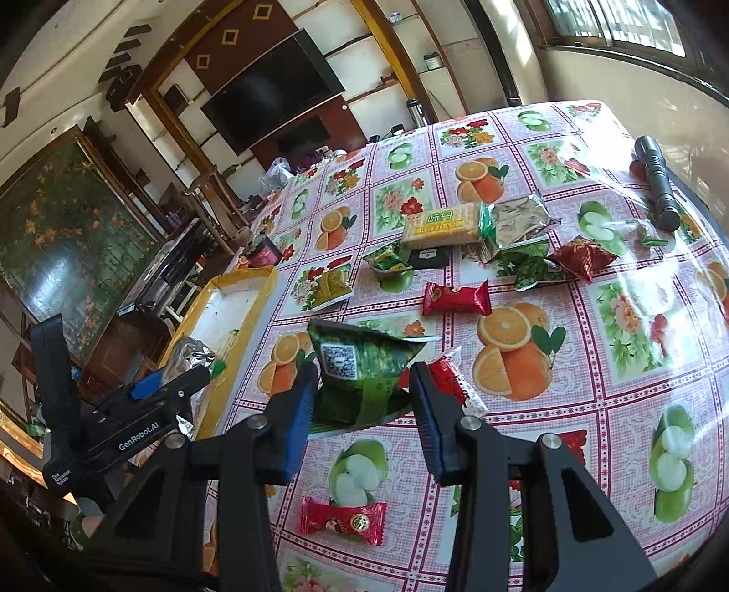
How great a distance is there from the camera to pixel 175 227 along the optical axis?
9.209 feet

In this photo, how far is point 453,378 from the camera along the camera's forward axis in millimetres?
188

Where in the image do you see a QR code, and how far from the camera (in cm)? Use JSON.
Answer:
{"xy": [339, 359], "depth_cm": 10.8}

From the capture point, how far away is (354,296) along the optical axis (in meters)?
0.328

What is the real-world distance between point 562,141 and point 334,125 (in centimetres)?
228.9

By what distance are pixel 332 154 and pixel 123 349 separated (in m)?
2.813

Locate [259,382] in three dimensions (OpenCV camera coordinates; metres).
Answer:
(-0.123, 0.098, 0.313)

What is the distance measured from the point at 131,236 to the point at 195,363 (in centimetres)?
342.7

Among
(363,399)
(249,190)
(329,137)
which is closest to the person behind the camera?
(363,399)

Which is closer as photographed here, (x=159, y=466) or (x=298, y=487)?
(x=159, y=466)

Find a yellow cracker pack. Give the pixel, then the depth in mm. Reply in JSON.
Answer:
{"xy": [442, 226], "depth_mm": 285}

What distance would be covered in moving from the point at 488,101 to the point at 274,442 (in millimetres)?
2376

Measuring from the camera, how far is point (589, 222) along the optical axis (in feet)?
0.730

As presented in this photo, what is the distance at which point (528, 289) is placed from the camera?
0.729 ft

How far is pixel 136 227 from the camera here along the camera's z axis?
2440mm

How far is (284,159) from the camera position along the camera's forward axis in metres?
2.314

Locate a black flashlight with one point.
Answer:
(655,182)

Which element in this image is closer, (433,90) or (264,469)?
(264,469)

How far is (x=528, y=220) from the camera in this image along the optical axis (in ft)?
0.797

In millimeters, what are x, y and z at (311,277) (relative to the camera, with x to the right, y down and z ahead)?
(-73, -35, 406)
